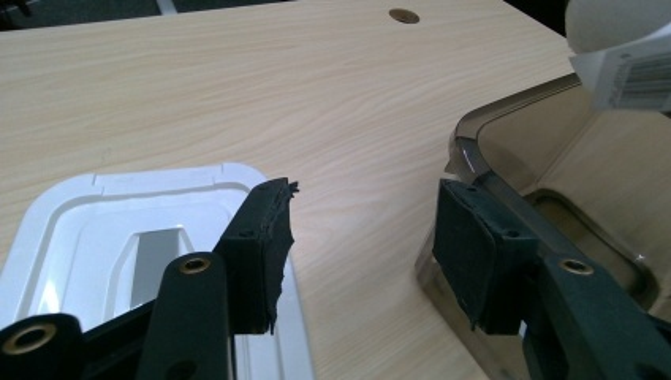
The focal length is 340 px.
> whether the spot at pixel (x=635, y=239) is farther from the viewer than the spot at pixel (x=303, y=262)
yes
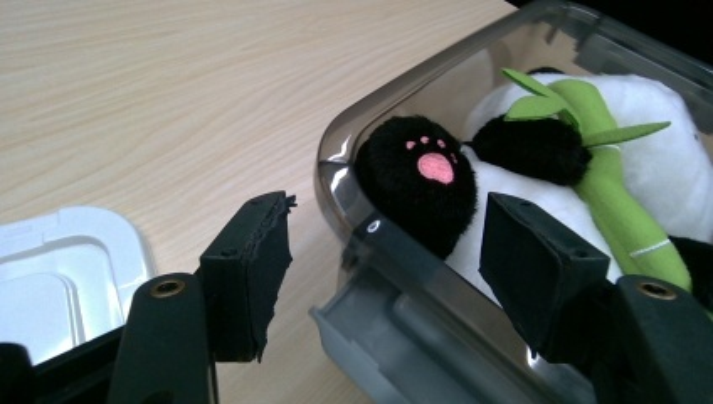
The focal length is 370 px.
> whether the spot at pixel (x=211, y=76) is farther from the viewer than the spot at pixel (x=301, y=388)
yes
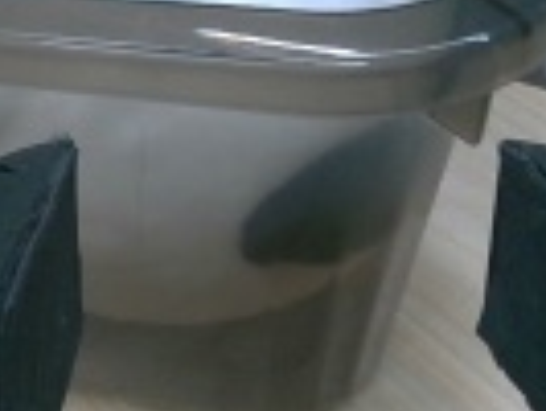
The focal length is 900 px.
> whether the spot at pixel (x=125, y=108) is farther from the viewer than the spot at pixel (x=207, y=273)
no
